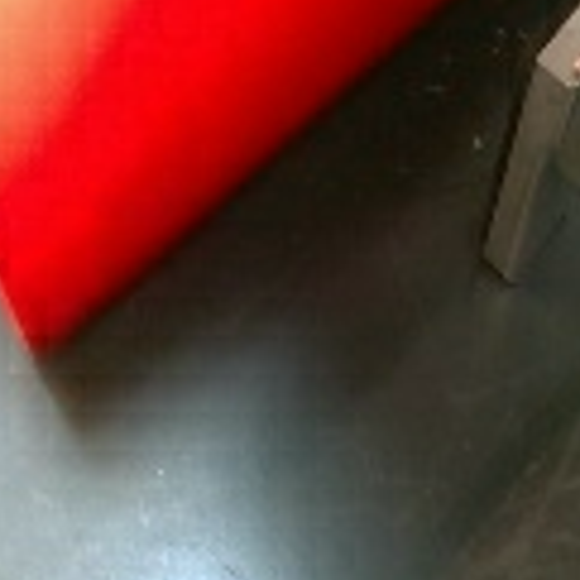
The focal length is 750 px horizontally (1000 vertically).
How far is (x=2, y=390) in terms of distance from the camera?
12.3 cm

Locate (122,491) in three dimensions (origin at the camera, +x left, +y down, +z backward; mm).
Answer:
(25, 22, -116)

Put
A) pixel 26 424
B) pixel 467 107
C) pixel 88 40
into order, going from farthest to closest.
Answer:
pixel 467 107, pixel 26 424, pixel 88 40

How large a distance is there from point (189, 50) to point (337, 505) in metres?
0.055

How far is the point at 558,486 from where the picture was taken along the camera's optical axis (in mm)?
99

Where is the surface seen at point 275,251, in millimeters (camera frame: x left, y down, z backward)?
(2, -5, -132)

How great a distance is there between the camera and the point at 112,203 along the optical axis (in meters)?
0.102

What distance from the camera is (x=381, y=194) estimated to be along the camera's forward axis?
137 mm

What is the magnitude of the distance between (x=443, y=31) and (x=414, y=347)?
0.057m

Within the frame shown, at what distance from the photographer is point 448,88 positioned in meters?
0.146

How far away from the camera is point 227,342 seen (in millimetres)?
125

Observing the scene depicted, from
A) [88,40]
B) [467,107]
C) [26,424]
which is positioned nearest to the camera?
[88,40]

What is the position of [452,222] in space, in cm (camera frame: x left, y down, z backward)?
(-2.9, -0.9, -13.4)

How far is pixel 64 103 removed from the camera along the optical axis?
3.78 inches

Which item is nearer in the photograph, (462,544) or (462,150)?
(462,544)

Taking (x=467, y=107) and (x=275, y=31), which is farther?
(x=467, y=107)

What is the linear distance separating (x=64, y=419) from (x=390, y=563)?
53 mm

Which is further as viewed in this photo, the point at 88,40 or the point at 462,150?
the point at 462,150

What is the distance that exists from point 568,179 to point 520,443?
0.107ft

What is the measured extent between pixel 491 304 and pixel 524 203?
0.046 feet

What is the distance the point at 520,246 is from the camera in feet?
0.407

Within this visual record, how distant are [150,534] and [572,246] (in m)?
0.079

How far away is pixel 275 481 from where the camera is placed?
11.6cm
